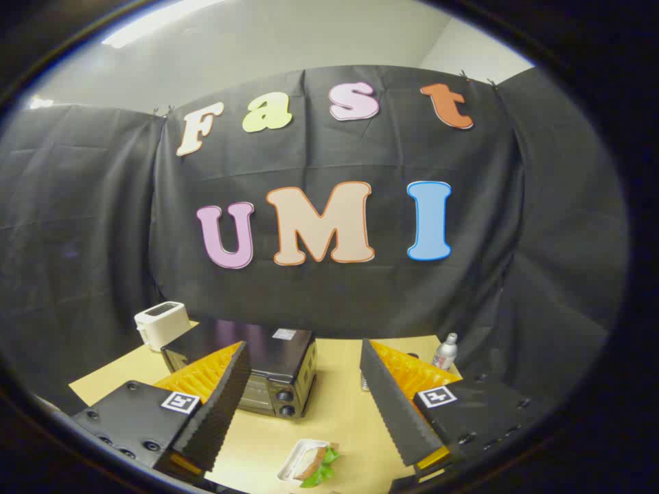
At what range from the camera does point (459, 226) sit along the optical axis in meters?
0.682

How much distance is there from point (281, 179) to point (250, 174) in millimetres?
140

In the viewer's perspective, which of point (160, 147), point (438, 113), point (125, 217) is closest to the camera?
point (438, 113)

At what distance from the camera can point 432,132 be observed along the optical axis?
0.647 metres

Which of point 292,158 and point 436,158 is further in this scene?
point 292,158

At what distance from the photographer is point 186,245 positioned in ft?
2.903

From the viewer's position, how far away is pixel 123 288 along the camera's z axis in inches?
29.27

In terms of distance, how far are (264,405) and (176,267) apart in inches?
34.27

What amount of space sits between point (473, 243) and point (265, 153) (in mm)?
848

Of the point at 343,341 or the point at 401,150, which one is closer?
the point at 401,150

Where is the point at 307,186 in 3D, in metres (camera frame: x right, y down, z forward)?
(-0.073, -0.237, 0.745)

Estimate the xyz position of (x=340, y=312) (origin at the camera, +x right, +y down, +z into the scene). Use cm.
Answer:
(4.3, 27.5, 79.4)

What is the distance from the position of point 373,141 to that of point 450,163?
28.4 cm

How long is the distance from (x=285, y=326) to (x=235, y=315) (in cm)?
24.5

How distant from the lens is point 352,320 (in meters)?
0.791

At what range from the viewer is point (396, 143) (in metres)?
0.679

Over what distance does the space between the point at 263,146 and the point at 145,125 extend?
853 mm

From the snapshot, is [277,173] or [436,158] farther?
[277,173]

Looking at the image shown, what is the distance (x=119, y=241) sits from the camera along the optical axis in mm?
732

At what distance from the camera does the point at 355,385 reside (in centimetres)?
53.1

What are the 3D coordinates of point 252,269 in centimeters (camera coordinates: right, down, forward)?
(-29.9, 10.2, 83.4)

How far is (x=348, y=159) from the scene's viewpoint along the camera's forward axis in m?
0.713

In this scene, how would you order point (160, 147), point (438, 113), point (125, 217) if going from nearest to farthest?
point (438, 113) → point (125, 217) → point (160, 147)
